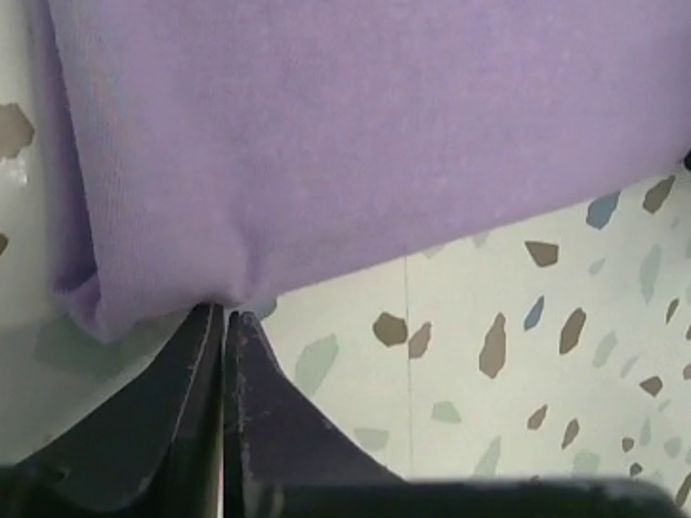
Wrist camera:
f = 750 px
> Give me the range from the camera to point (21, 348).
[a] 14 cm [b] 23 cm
a
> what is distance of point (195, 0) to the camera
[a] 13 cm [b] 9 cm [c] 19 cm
a
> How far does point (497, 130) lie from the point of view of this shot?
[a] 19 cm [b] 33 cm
a
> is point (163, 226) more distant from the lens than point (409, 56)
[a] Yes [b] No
b
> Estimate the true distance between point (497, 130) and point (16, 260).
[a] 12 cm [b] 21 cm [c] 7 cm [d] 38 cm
a
